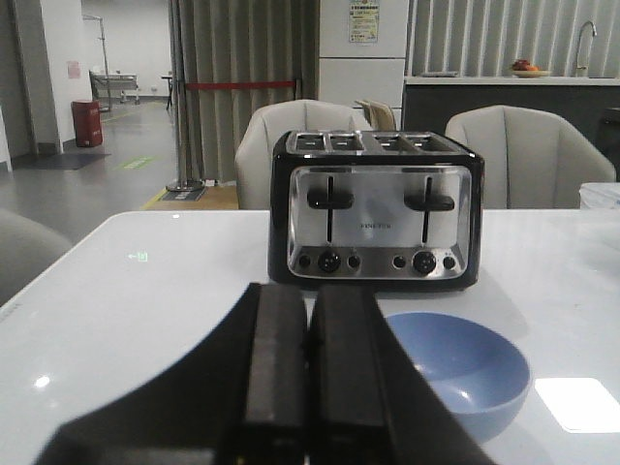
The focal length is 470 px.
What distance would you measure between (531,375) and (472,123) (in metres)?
1.22

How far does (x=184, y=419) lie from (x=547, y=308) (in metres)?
0.60

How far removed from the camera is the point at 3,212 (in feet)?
2.23

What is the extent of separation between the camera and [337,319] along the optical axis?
0.329 ft

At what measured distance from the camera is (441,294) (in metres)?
0.61

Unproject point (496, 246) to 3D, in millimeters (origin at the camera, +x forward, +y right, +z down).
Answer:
(775, 301, 58)

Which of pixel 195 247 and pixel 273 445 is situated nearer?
pixel 273 445

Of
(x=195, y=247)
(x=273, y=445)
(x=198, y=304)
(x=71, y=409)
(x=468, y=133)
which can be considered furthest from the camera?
(x=468, y=133)

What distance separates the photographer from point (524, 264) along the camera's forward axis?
706 mm

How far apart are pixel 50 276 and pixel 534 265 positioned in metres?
0.68

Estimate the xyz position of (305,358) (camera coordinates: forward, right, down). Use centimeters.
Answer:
(9.0, -0.1, 2.8)

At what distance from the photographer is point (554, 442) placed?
14.47 inches

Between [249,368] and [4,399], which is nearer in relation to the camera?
[249,368]

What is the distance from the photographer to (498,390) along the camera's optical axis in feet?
1.26

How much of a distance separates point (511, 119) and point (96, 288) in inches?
51.63

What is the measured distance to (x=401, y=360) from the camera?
3.47 inches

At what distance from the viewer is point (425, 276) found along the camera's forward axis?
22.74 inches

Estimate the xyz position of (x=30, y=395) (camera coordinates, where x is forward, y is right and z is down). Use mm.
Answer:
(409, -239, 158)

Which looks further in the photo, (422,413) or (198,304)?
(198,304)

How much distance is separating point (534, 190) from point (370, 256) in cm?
107.0

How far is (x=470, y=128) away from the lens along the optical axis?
145.2 centimetres

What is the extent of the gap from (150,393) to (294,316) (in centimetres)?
3.8

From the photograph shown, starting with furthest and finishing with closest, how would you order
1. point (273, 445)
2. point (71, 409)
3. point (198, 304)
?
1. point (198, 304)
2. point (71, 409)
3. point (273, 445)
